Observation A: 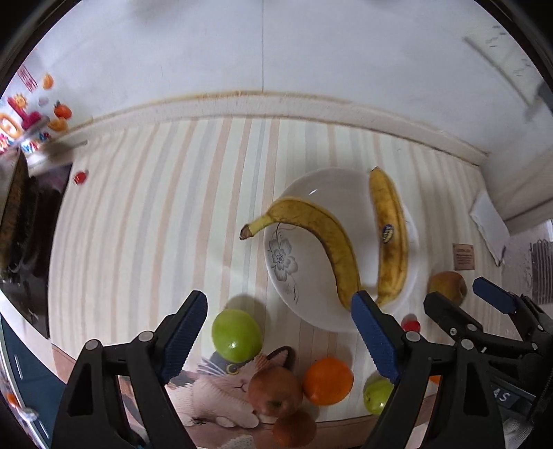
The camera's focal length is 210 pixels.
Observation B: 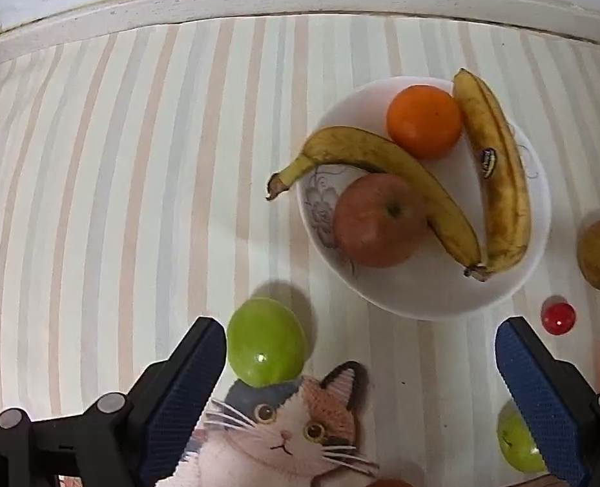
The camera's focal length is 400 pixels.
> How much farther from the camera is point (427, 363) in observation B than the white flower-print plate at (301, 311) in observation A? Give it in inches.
2.4 inches.
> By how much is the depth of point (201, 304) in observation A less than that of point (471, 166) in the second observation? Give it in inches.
8.2 inches.
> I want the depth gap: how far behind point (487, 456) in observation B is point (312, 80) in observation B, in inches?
3.6 inches.
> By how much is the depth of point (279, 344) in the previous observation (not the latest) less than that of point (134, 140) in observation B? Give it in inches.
4.1 inches.
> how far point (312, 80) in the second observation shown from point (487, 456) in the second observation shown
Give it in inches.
14.2 inches.
